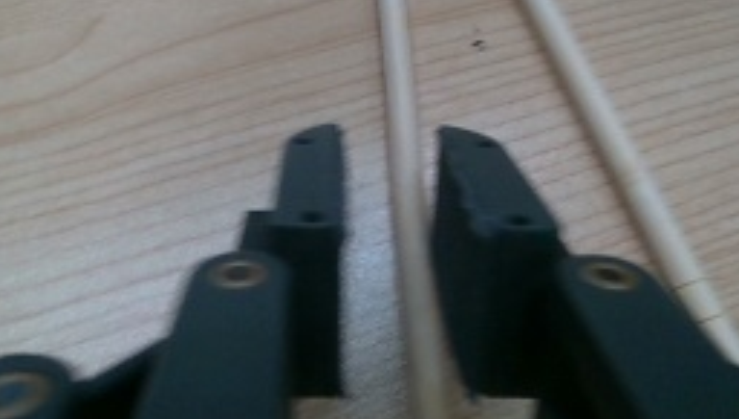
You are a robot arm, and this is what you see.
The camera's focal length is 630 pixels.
Estimate the distance between the camera and the spot at <7, 36>. Answer: 0.122 m
Please report the distance between the lens and the spot at <434, 408>. Answer: 0.102 m
Compare the spot at <350, 281> with the spot at <246, 1>: which one is closer to the camera? Answer: The spot at <350, 281>
If I'm looking through this camera, how far away is the spot at <4, 65>? Answer: 0.120 m
So how far away from us is the spot at <581, 91> in this picture? Answer: 0.126 m
What's the distance from my viewpoint to the spot at <12, 53>? Answer: 0.121 m
